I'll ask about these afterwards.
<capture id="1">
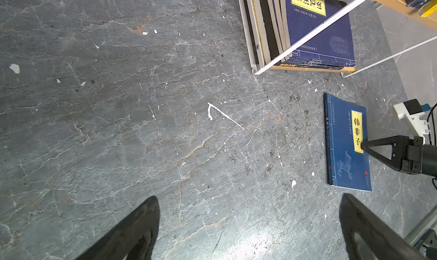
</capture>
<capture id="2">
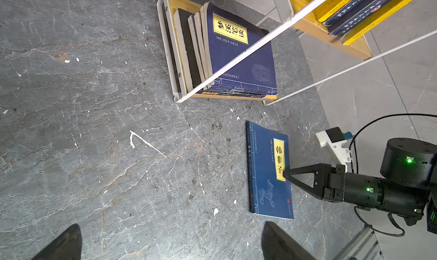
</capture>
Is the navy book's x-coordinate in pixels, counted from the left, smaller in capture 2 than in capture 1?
yes
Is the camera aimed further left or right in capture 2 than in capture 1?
right
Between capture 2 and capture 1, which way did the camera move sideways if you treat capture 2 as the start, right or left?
left
